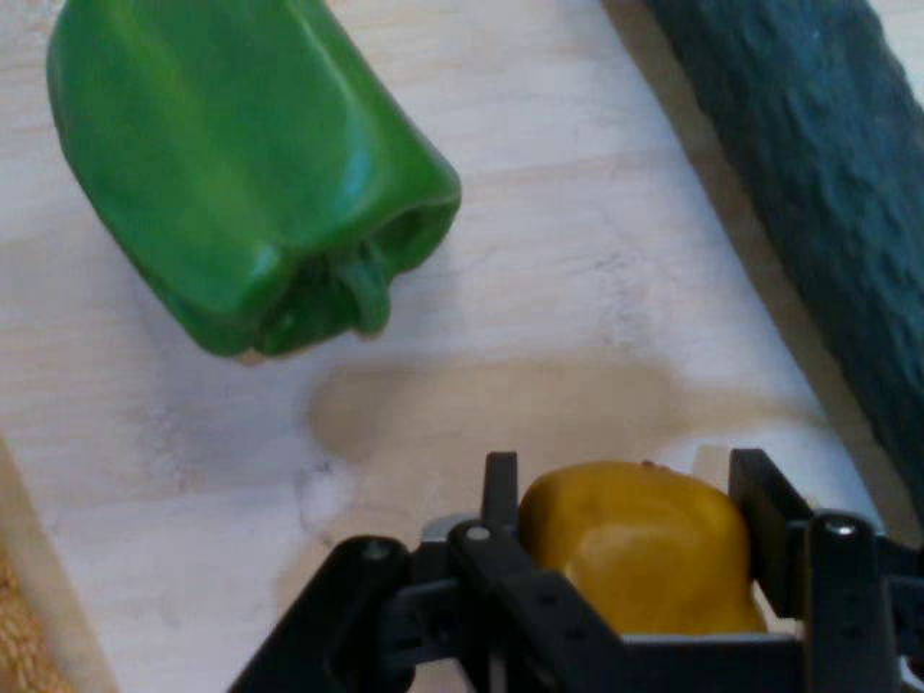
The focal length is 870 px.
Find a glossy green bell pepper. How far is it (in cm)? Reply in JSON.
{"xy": [238, 147], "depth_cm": 16.3}
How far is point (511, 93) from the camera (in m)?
0.220
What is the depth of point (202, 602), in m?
0.230
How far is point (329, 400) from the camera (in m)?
0.226
